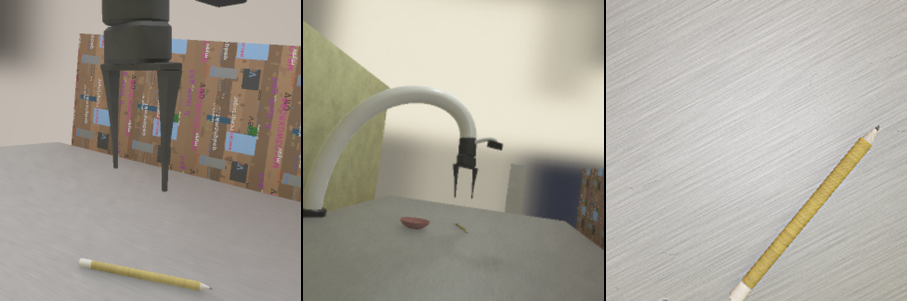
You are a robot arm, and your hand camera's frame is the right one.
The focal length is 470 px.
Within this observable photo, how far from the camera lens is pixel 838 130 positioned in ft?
0.89

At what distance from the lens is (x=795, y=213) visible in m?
0.28

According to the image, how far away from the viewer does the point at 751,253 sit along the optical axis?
27.8 cm

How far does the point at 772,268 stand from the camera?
27.9 cm

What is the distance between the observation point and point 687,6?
262 mm

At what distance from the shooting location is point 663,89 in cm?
26.7

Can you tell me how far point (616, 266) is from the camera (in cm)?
27.8

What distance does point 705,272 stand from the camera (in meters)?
0.28
